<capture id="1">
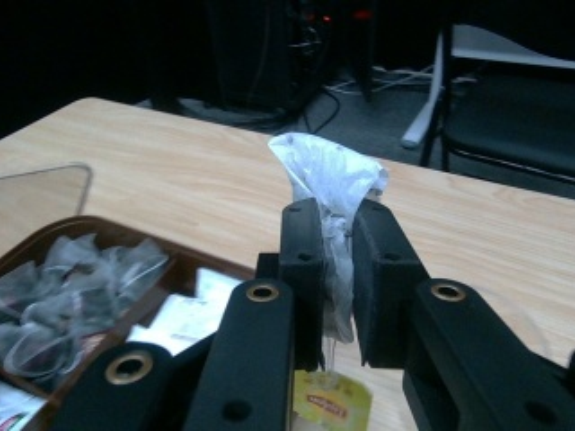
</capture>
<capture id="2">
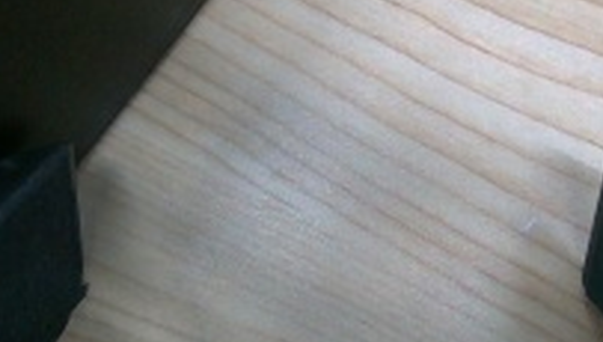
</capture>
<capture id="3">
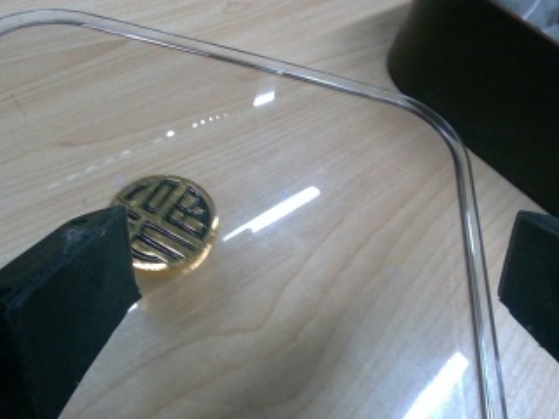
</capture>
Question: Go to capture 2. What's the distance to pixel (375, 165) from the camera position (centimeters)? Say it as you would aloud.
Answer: Eleven centimetres

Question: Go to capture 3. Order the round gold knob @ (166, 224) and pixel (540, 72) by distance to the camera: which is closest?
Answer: The round gold knob @ (166, 224)

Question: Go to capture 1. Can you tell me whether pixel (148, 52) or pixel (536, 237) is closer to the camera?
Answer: Pixel (536, 237)

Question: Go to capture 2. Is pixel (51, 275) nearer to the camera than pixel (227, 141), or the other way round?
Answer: Pixel (51, 275)

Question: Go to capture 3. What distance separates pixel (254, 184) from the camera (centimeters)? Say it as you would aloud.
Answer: Seventeen centimetres

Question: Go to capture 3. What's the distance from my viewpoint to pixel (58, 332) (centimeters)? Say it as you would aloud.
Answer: Six centimetres

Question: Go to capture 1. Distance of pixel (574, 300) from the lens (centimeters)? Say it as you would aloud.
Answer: Thirty-one centimetres

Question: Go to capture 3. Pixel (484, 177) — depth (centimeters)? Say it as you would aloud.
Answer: Nineteen centimetres

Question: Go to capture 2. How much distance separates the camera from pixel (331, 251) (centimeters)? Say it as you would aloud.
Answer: Ten centimetres

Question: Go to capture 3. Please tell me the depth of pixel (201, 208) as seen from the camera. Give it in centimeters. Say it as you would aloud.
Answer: Twelve centimetres

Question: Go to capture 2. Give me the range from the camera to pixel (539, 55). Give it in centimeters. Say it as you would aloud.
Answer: Twelve centimetres

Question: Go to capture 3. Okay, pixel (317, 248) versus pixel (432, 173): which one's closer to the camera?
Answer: Pixel (317, 248)

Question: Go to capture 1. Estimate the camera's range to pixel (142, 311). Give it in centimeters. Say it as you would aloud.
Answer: Twenty-nine centimetres

